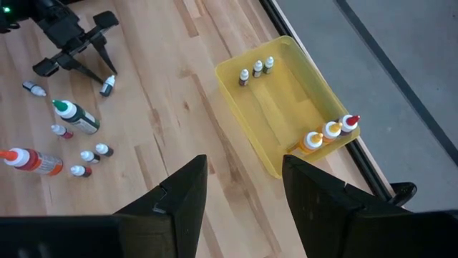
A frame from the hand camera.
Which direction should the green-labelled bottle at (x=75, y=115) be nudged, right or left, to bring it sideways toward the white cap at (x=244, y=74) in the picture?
right
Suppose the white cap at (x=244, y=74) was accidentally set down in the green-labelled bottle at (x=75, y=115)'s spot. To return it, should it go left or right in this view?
right
